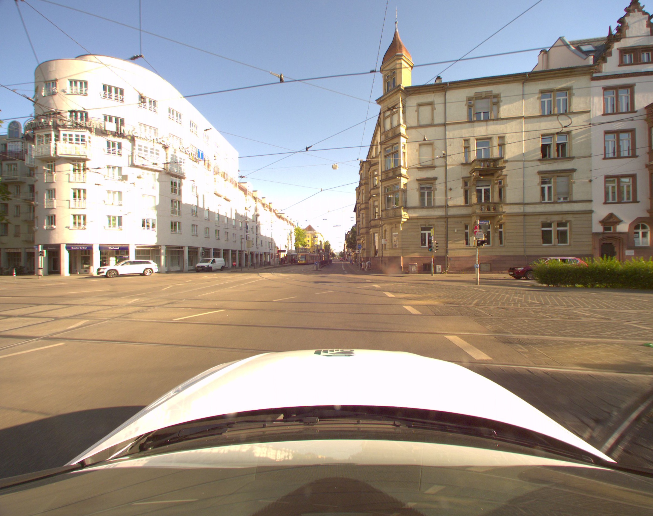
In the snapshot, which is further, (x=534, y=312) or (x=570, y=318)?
(x=534, y=312)

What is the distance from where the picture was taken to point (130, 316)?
6657 millimetres

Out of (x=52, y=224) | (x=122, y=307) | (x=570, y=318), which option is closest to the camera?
(x=570, y=318)

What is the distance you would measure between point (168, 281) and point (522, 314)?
1946cm

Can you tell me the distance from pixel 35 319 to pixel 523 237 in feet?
97.5

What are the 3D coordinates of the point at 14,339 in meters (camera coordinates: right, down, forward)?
(-6.10, 1.59, 4.72)

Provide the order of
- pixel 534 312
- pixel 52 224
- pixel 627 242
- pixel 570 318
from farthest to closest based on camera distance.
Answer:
pixel 52 224 → pixel 627 242 → pixel 534 312 → pixel 570 318

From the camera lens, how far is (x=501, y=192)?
2252cm

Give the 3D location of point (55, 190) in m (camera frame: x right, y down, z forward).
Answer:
(-29.53, -6.95, 26.20)

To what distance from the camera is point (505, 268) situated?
2220 cm

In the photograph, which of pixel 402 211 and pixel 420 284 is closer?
pixel 420 284

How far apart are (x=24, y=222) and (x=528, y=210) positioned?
202 ft

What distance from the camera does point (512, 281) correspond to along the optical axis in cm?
1712

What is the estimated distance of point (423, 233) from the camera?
95.5 feet

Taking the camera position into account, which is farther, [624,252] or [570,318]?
[624,252]

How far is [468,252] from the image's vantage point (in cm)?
2276

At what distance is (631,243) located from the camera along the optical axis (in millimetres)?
20760

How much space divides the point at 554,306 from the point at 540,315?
69.9 inches

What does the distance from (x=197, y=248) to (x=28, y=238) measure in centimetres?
2037

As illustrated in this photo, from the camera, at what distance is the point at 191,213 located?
111 ft

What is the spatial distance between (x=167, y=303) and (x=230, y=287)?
15.1 feet

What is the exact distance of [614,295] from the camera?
9746 mm

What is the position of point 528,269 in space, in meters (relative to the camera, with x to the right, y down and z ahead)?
(14.26, 0.91, 17.66)
